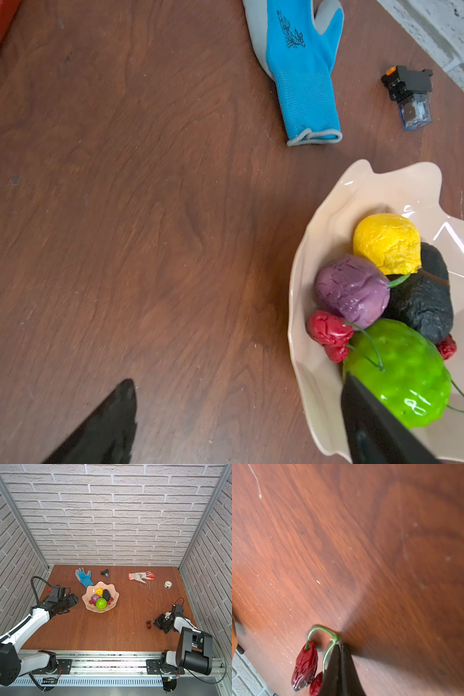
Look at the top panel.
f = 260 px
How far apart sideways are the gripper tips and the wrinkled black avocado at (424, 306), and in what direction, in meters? right: 0.167
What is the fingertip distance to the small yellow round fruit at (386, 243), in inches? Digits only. 7.4
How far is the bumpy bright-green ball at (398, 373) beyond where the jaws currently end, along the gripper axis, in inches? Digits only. 2.7
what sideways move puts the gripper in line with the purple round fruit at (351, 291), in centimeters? right: 8.9
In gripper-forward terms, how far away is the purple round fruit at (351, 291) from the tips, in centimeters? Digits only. 10.4
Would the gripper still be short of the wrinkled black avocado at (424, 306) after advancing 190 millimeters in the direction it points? No.
